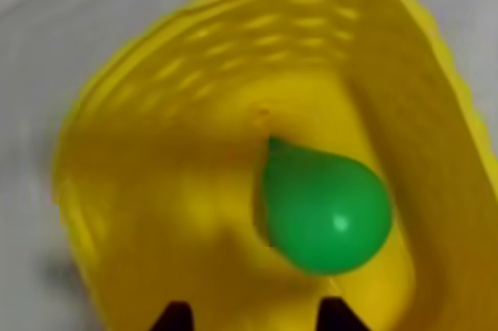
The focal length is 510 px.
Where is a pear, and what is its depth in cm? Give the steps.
Location: (323, 206)
Edge pixels: (259, 196), (390, 232)
Apparent size = sqrt((390 - 259)^2 + (232 - 196)^2) = 136 px
Actual size: about 7.2 cm
Distance from the camera = focal length * actual size / apparent size = 510 * 7.2 / 136 = 27.0 cm
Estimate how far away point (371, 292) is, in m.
0.31
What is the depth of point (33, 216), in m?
0.38
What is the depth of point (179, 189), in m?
0.31
